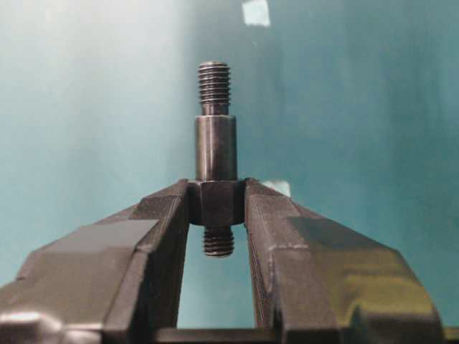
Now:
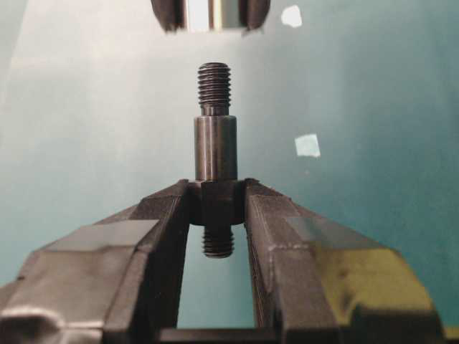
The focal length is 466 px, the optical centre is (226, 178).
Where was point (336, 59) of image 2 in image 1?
out of view
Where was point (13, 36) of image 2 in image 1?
out of view
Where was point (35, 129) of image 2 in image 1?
out of view
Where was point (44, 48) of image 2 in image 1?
out of view
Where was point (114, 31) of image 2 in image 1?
out of view
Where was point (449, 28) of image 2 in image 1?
out of view
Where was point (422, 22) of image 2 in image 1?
out of view
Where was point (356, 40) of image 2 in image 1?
out of view
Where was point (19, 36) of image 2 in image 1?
out of view
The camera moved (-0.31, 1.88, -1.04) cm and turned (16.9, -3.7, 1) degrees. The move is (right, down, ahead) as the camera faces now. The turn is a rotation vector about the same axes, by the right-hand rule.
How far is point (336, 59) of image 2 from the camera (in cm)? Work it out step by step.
In image 1: out of view, so can't triangulate
Depth: about 18.6 cm
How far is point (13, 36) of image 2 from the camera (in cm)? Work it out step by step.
In image 1: out of view, so can't triangulate
Depth: about 23.0 cm
